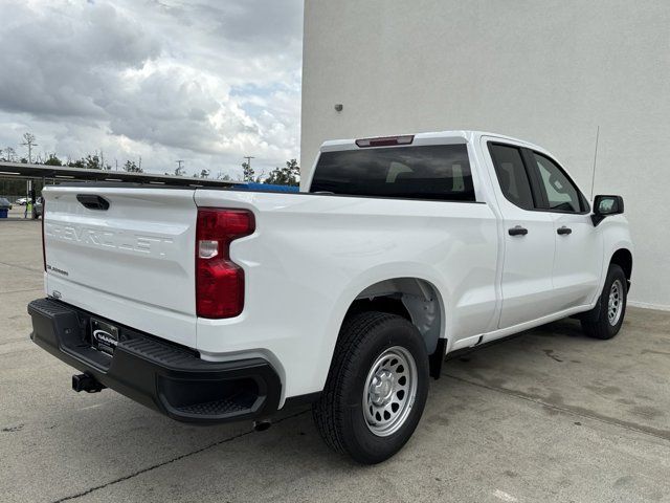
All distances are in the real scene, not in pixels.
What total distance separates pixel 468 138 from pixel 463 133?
63 millimetres

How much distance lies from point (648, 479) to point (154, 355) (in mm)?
2695

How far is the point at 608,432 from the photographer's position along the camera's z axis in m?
3.43

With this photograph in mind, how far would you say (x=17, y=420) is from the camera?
3.44 m

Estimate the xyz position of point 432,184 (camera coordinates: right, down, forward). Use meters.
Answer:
(0.73, -0.50, 3.90)

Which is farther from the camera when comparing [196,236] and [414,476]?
[414,476]

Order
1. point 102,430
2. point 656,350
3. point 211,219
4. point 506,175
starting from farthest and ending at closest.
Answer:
point 656,350 > point 506,175 > point 102,430 > point 211,219

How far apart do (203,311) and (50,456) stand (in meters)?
1.62

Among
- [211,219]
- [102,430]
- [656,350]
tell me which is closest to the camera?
[211,219]

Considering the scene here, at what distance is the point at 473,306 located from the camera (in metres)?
3.49

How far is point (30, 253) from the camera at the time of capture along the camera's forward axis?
13156 mm

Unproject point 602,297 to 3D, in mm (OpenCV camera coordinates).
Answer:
(2818, 480, 5488)

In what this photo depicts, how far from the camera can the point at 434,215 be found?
3.11m

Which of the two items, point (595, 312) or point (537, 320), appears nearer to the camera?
point (537, 320)

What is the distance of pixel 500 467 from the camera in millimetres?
2930

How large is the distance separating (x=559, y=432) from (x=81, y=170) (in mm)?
34805

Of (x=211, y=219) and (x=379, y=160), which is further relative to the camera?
(x=379, y=160)

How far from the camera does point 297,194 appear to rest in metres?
2.37

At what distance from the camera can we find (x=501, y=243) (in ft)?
12.0

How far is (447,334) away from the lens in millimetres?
3295

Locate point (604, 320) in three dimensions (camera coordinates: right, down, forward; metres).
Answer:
(2.88, 0.73, 5.56)

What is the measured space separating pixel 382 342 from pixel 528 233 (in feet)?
5.92

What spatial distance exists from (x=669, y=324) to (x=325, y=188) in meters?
5.09
